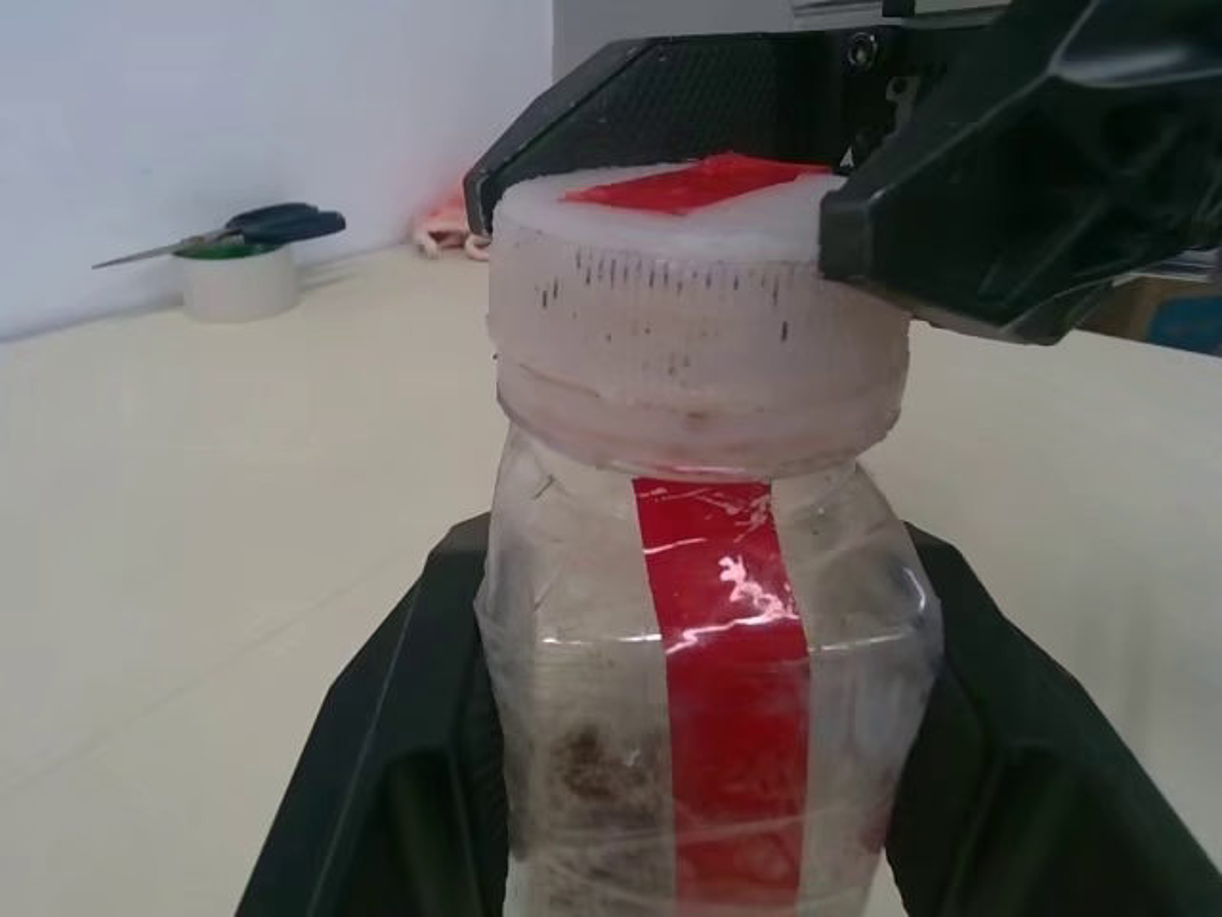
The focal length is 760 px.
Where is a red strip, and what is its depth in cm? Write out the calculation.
Pixel: (718, 581)
Edge pixels: (668, 698), (809, 683)
Apparent size = √((809 - 668)² + (698 - 683)²) = 142 px
Actual size ≈ 1.1 cm
Depth = focal length × actual size / apparent size = 760 × 1.1 / 142 = 5.9 cm
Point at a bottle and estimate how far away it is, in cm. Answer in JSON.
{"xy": [711, 625], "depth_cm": 5.8}
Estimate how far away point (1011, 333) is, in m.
0.066
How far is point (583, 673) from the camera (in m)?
0.059
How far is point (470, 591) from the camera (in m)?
0.071
